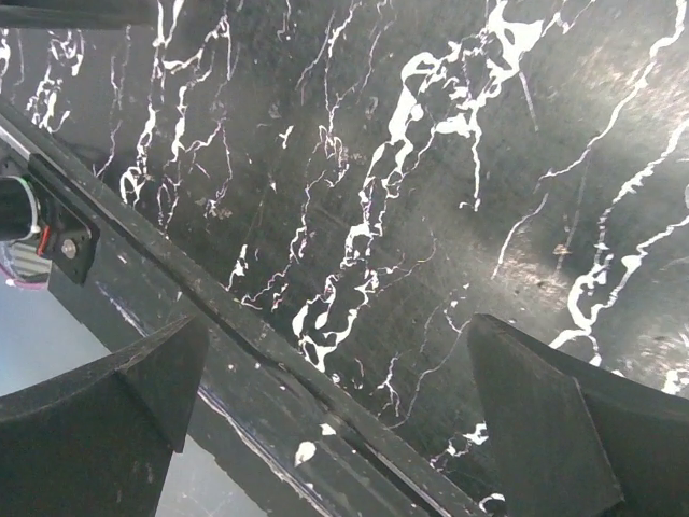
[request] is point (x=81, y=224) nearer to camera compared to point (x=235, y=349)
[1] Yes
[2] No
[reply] 2
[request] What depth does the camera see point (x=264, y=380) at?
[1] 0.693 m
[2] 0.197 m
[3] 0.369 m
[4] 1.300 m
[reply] 3
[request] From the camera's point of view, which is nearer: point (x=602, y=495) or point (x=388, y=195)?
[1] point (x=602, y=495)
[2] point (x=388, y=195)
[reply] 1
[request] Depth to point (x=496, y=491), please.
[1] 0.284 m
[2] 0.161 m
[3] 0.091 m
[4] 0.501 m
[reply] 1
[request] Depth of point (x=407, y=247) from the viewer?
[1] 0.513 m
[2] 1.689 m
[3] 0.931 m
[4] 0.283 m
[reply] 4
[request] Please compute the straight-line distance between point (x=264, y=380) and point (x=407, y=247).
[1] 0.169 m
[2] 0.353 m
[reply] 1
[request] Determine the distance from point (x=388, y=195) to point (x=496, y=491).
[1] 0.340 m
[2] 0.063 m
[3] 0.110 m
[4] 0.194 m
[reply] 4
